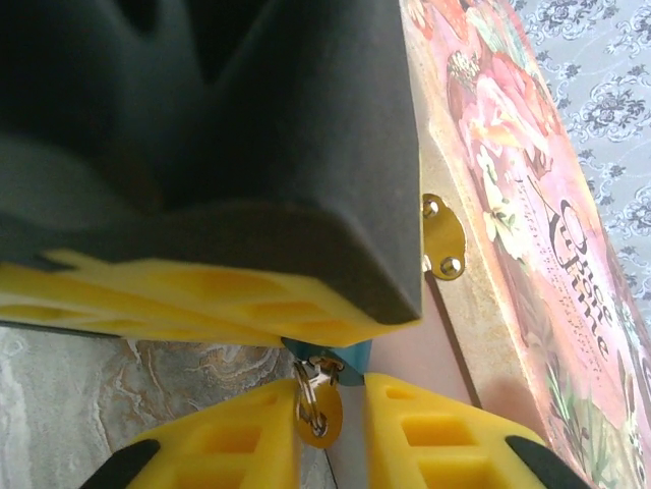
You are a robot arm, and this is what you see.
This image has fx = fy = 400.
[request] Hey, which is nearer the camera, the key seen at (317, 416) or the point at (507, 238)?
(A) the key seen at (317, 416) (B) the point at (507, 238)
[reply] (A)
[request] the depth at the point at (141, 357)?
(A) 116 mm (B) 78 mm (C) 52 mm
[reply] (A)
[request] Which lies at a shorter distance from the camera: the point at (577, 108) or the point at (514, 372)?
(A) the point at (577, 108) (B) the point at (514, 372)
[reply] (B)
[request] Which object, the point at (618, 456) or the point at (568, 268), has more distance to the camera?
(A) the point at (568, 268) (B) the point at (618, 456)
[reply] (A)
